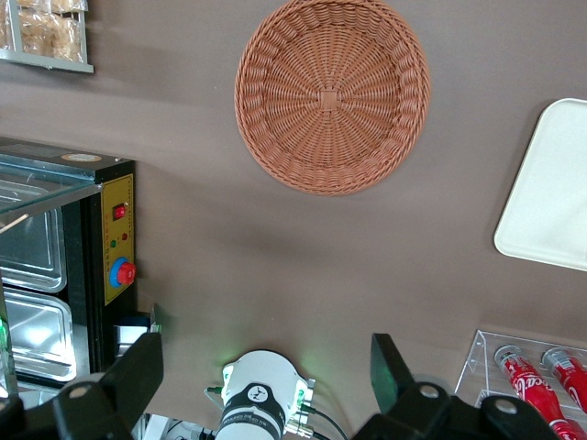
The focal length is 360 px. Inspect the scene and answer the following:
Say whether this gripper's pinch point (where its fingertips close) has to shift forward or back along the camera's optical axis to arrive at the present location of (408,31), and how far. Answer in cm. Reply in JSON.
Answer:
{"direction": "forward", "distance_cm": 32.7}

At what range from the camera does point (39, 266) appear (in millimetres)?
648

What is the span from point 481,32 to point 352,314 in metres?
0.530

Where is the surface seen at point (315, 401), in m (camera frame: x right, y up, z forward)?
(0.043, -0.395, 0.794)

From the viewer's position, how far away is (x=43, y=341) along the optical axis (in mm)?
709

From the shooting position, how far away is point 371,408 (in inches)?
30.75

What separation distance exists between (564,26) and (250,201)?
1.813 ft

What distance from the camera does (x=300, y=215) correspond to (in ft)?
2.162

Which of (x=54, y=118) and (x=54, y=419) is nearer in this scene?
(x=54, y=419)

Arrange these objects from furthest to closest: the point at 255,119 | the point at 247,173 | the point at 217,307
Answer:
the point at 217,307, the point at 247,173, the point at 255,119

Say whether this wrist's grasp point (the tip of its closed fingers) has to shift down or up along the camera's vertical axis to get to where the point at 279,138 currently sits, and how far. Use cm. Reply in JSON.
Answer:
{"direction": "up", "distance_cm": 19.9}

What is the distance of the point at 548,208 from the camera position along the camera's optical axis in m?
0.598

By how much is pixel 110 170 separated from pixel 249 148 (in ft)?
0.773

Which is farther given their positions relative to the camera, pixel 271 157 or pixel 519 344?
pixel 519 344

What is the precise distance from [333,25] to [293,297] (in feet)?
1.601

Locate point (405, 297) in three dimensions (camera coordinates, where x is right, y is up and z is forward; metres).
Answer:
(0.212, -0.140, 0.685)

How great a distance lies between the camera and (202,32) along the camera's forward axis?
0.579 meters

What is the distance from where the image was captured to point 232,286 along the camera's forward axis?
2.381 feet

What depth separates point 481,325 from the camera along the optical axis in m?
0.684

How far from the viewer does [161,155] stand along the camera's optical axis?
65.5 cm

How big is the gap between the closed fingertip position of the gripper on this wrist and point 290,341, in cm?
61.9

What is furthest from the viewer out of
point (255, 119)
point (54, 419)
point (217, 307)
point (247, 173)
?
point (217, 307)

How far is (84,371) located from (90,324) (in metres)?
0.115

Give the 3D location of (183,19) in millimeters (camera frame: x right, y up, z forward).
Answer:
(-183, 335, 577)

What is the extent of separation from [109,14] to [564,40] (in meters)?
0.712

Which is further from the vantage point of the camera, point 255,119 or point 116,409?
point 255,119

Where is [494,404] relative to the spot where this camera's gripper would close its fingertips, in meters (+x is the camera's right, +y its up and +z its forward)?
(0.067, 0.003, -0.066)
